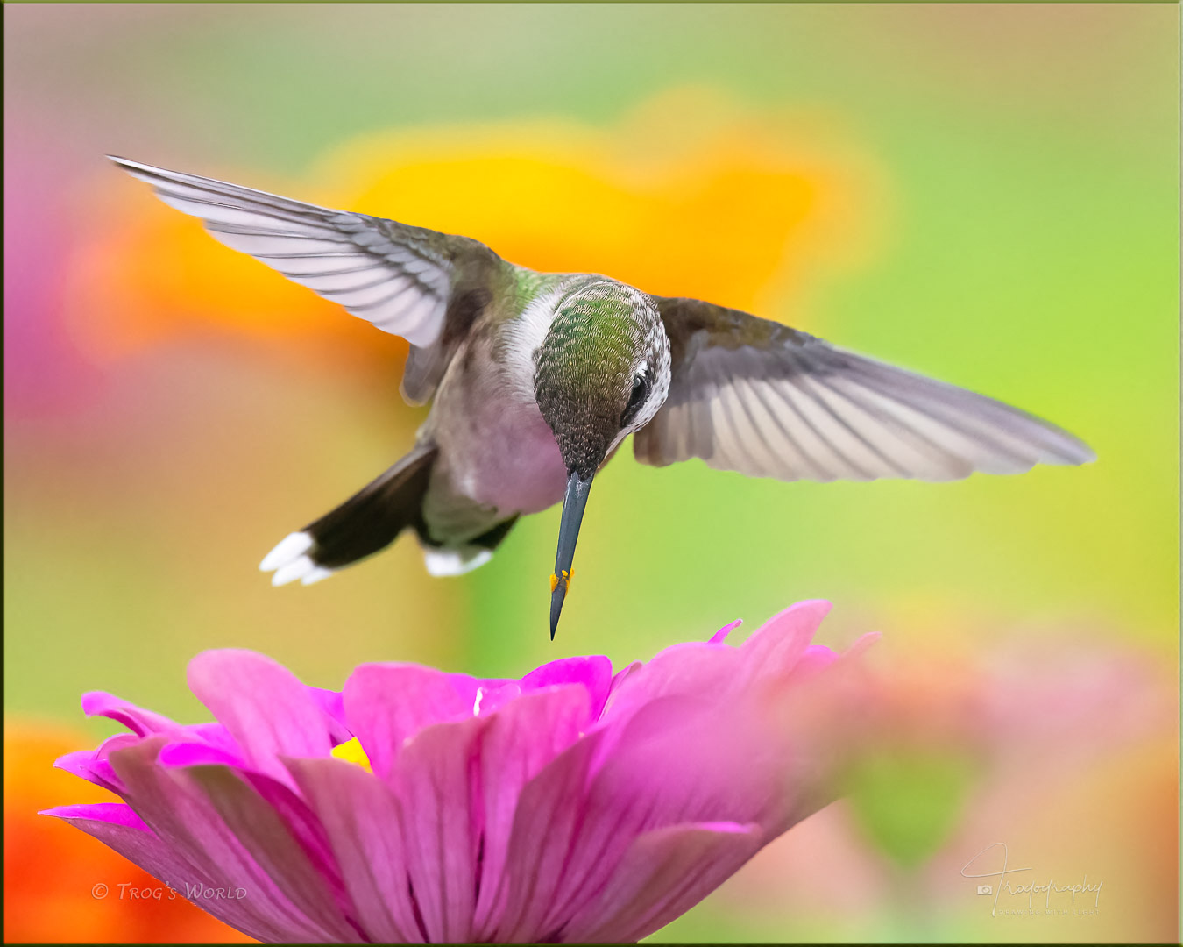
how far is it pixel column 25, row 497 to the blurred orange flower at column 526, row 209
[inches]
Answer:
2.3 in
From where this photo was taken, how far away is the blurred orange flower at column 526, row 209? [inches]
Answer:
5.9 in
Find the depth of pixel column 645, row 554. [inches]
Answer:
5.8 in
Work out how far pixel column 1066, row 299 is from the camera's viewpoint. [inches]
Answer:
5.7 in
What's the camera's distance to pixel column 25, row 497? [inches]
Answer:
6.0 in
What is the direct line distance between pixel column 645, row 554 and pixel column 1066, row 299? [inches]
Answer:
1.8 in
